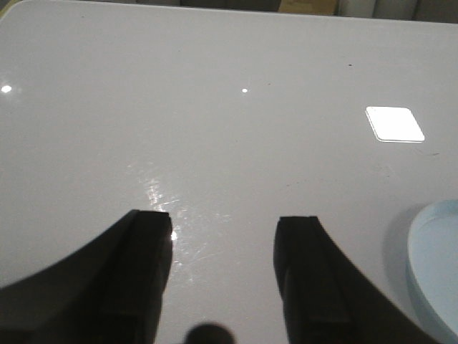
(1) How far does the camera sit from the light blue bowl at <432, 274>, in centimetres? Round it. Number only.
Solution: 36
